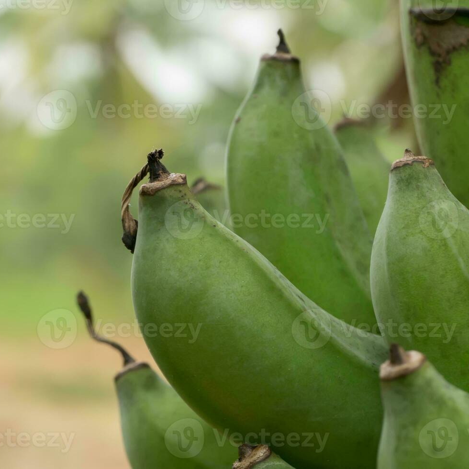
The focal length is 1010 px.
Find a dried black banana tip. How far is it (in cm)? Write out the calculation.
Position in the image: (94, 334)
Opposite edges: (76, 296), (128, 364)
Span in pixels = √((128 - 76)² + (364 - 296)²) = 86 px
True span ≈ 2.6 cm
Distance = focal length × true span / span in pixels = 1010 × 2.6 / 86 = 30.5 cm
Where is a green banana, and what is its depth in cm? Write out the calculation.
Position in the image: (297, 191)
Opposite edges: (262, 59), (347, 321)
Span in pixels = √((347 - 262)² + (321 - 59)²) = 275 px
True span ≈ 8.6 cm
Distance = focal length × true span / span in pixels = 1010 × 8.6 / 275 = 31.6 cm
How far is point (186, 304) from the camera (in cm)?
25.4
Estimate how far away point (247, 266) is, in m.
0.262
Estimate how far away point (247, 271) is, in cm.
26.2
